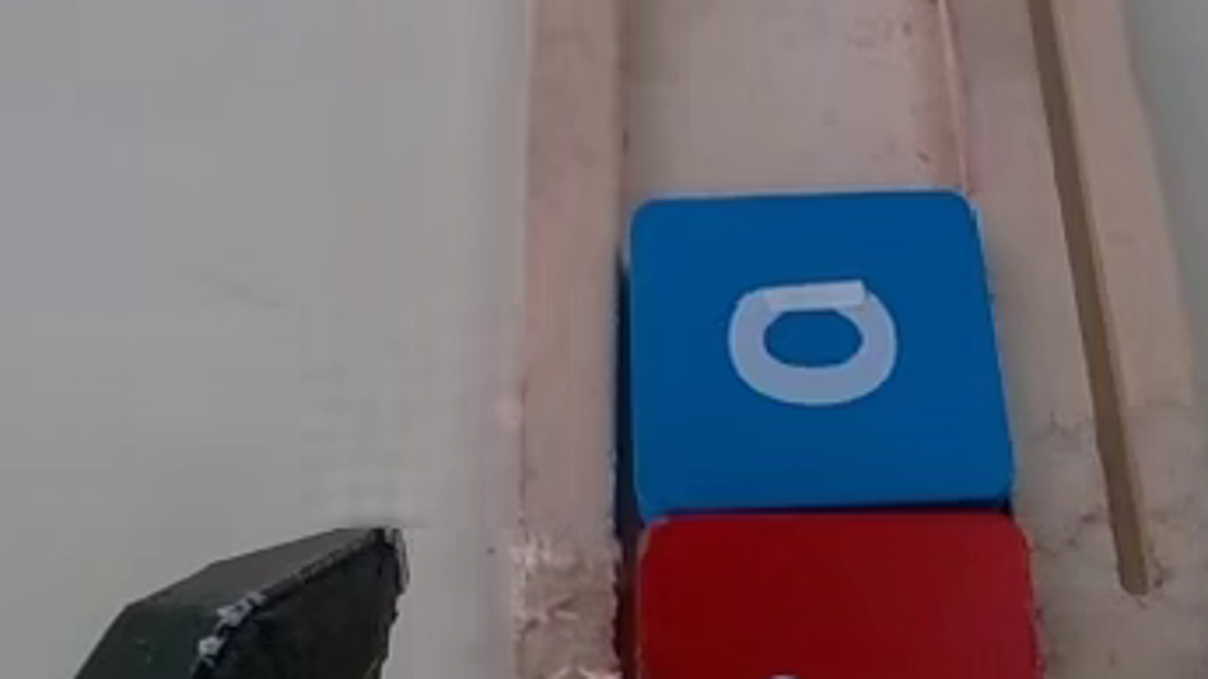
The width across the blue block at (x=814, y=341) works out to 3 cm.
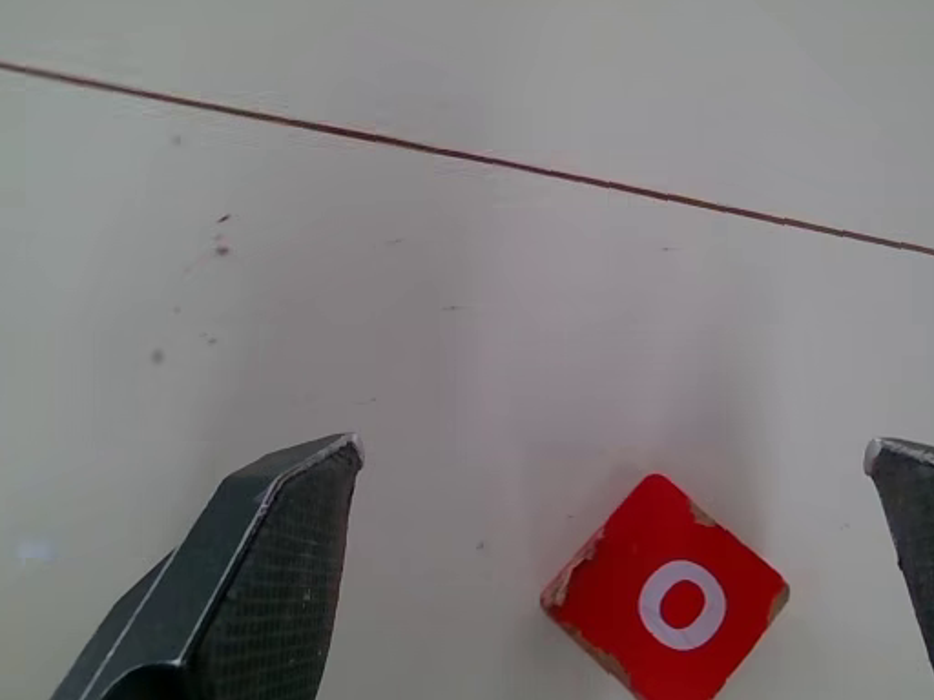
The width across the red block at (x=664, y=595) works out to 3 cm.
